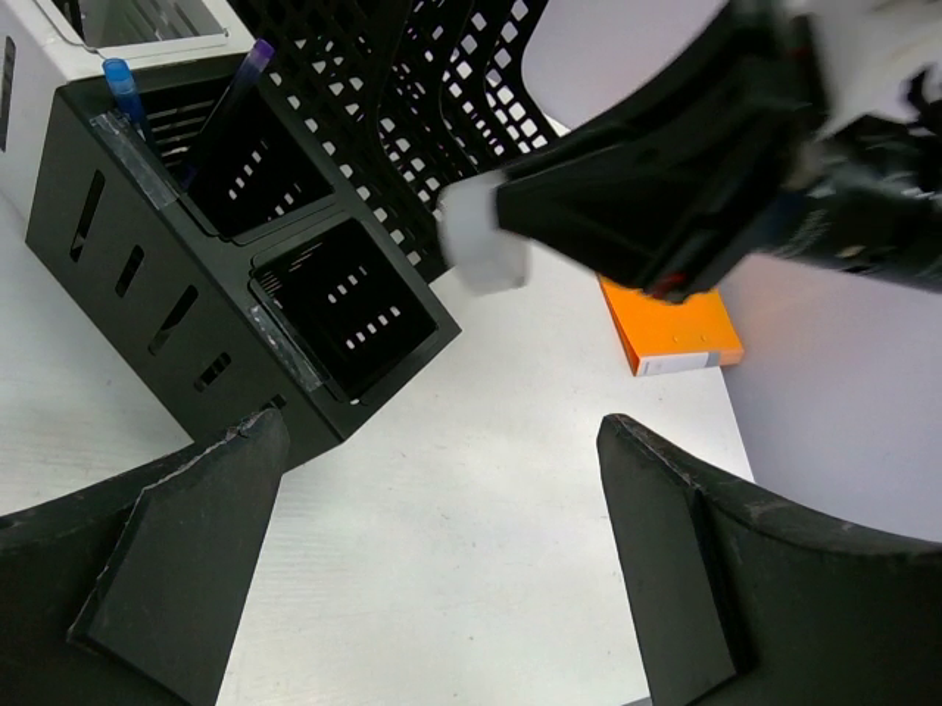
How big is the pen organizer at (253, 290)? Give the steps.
True size ≈ 18.6 cm
Opposite edges: (81, 81), (364, 420)
Size in pixels = √((364 − 81)² + (420 − 81)²) = 442 px
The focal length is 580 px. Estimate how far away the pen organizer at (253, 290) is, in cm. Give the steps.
Depth = focal length × true size / size in pixels = 580 × 18.6 / 442 = 24.4 cm
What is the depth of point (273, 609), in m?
0.34
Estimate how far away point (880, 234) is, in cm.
20.8
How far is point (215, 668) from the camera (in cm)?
11.2
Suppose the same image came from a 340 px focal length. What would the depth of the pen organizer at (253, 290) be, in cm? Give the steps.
Depth = focal length × true size / size in pixels = 340 × 18.6 / 442 = 14.3 cm
